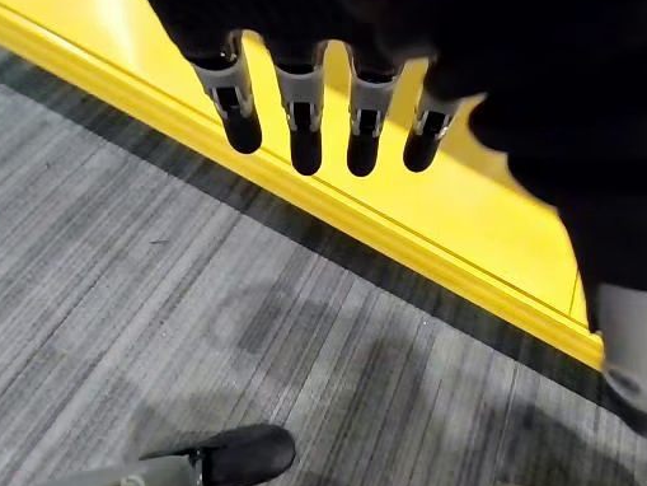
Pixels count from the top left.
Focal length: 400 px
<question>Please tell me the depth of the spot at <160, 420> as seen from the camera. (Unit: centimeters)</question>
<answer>48.9 centimeters from the camera.</answer>
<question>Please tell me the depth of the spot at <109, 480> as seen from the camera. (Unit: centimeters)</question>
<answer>27.9 centimeters from the camera.</answer>
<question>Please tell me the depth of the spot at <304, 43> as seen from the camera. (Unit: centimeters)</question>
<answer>8.5 centimeters from the camera.</answer>
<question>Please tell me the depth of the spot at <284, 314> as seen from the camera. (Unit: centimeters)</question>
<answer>56.9 centimeters from the camera.</answer>
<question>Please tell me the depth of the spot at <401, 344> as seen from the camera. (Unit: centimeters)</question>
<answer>57.8 centimeters from the camera.</answer>
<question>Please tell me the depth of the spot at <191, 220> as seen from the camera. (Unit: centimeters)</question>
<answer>61.0 centimeters from the camera.</answer>
